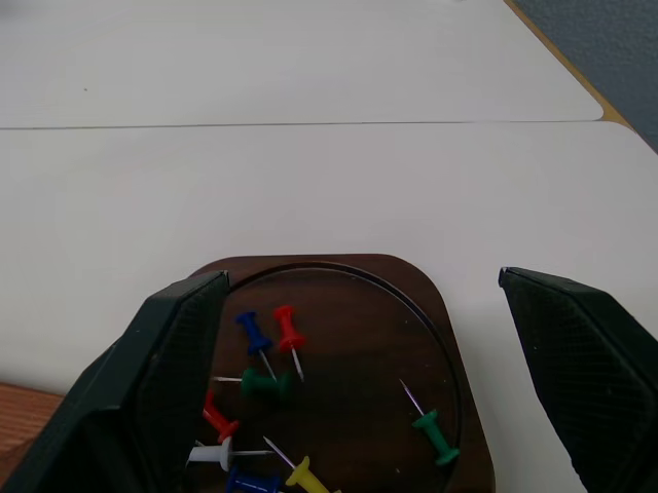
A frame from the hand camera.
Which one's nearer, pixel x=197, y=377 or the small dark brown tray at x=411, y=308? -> Pixel x=197, y=377 is nearer the lens.
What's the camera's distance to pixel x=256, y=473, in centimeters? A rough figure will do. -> Close to 12 cm.
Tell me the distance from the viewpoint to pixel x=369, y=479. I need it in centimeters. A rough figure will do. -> 12 cm.
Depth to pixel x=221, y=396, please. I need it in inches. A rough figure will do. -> It's 5 in away.
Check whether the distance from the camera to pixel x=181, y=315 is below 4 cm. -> no
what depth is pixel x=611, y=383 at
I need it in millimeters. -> Roughly 63 mm.
